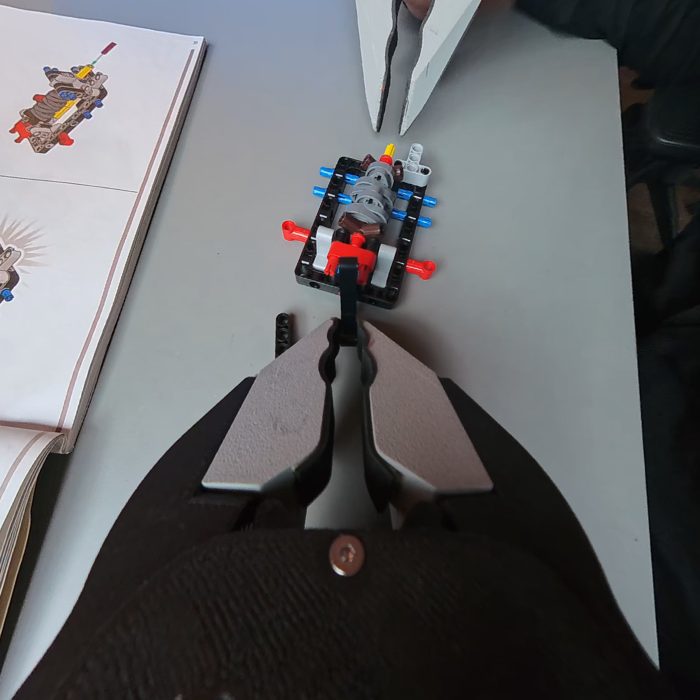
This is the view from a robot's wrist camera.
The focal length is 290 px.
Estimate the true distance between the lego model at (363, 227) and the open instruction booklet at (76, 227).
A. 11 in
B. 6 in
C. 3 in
B
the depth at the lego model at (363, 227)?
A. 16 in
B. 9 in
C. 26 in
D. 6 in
D
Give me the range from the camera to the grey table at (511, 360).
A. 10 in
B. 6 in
B
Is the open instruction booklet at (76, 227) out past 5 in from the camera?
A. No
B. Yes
B
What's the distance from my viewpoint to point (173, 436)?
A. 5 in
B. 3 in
A
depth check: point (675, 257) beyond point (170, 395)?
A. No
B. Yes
B
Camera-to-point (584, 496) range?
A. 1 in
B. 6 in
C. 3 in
B
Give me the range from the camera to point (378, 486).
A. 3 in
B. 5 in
A
